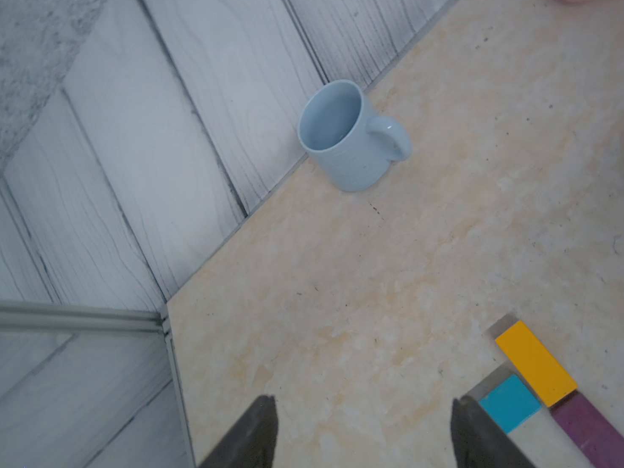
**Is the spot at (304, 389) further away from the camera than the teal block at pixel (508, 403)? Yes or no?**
yes

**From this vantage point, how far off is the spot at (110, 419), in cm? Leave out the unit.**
46.1

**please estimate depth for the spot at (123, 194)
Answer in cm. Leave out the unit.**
44.5

